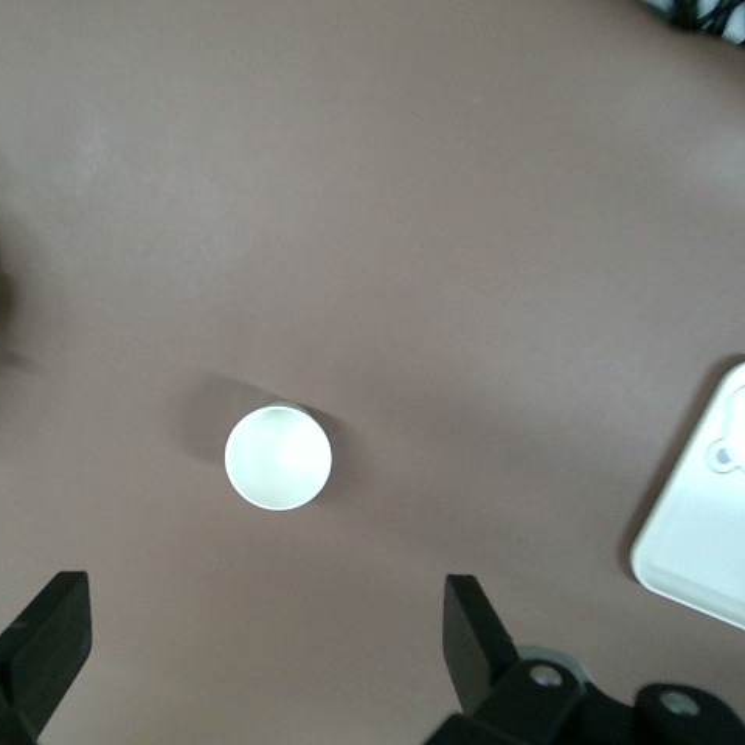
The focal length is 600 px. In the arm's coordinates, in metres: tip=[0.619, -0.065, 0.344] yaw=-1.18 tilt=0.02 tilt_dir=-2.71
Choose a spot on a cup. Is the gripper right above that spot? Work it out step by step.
Cup: pixel (280, 457)
Spot straight below the gripper: (290, 424)
Gap right in the image: about -0.008 m
Gap up in the image: about -0.026 m
Image right, in the arm's axes = (cos(yaw), sin(yaw)) = (cos(-1.18), sin(-1.18)) = (0.381, -0.925)
Image up, in the arm's axes = (-sin(yaw), cos(yaw)) = (0.925, 0.381)
Move = gap right * image right + gap up * image up = -0.008 * (0.381, -0.925) + (-0.026) * (0.925, 0.381) = (-0.027, -0.003) m
Target = tip + move = (0.619, -0.065) + (-0.027, -0.003) = (0.592, -0.068) m
Distance to move = sqrt((-0.027)^2 + (-0.003)^2) = 0.027 m
Lined up (within 0.02 m)? 0.027 >= 0.02, so no
